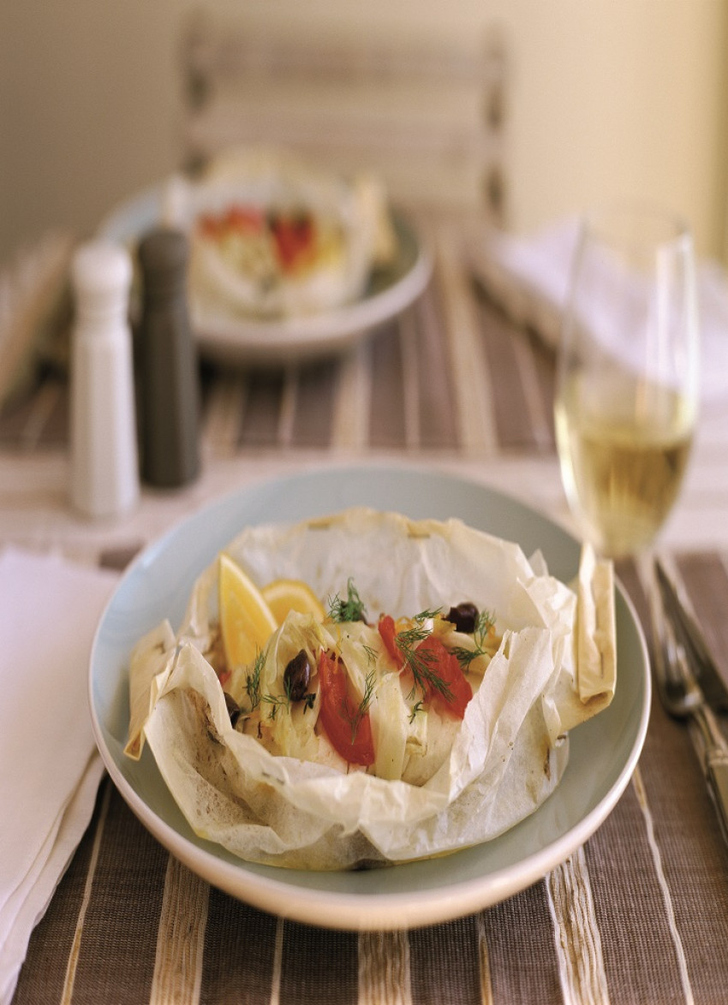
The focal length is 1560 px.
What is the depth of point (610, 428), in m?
0.872
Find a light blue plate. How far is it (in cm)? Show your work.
Location: (387, 884)
Endpoints: (114, 595), (608, 812)
Span in the image = sqrt((608 - 114)^2 + (812 - 595)^2) = 540 px
Physical span: about 23.0 cm
Distance = focal length * physical span / span in the image = 1560 * 23.0 / 540 = 66.4 cm
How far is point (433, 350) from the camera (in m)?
1.114
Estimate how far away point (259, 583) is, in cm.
72.8
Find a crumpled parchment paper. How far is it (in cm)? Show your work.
Location: (367, 805)
Endpoints: (130, 752), (612, 628)
Span in the image = sqrt((612 - 130)^2 + (752 - 628)^2) = 498 px
Physical span: about 20.7 cm
Distance = focal length * physical span / span in the image = 1560 * 20.7 / 498 = 64.8 cm
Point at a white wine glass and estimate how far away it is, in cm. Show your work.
Location: (628, 375)
Endpoints: (618, 556), (636, 209)
Span in the image = sqrt((636 - 618)^2 + (556 - 209)^2) = 347 px
Physical span: about 19.0 cm
Distance = focal length * physical span / span in the image = 1560 * 19.0 / 347 = 85.4 cm
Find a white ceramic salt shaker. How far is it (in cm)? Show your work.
Location: (103, 384)
Endpoints: (100, 241), (104, 517)
Span in the image = sqrt((104 - 100)^2 + (517 - 241)^2) = 276 px
Physical span: about 15.6 cm
Distance = focal length * physical span / span in the image = 1560 * 15.6 / 276 = 88.2 cm
